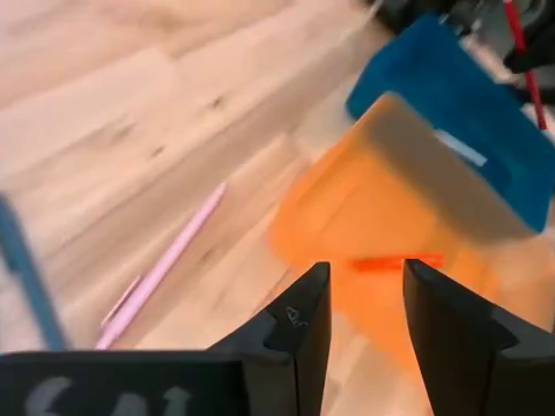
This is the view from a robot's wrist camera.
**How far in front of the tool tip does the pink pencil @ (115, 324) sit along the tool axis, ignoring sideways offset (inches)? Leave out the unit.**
3.7

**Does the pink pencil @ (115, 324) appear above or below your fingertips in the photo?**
below

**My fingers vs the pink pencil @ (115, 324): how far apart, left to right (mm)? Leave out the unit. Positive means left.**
+143

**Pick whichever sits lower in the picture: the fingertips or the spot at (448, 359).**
the spot at (448, 359)

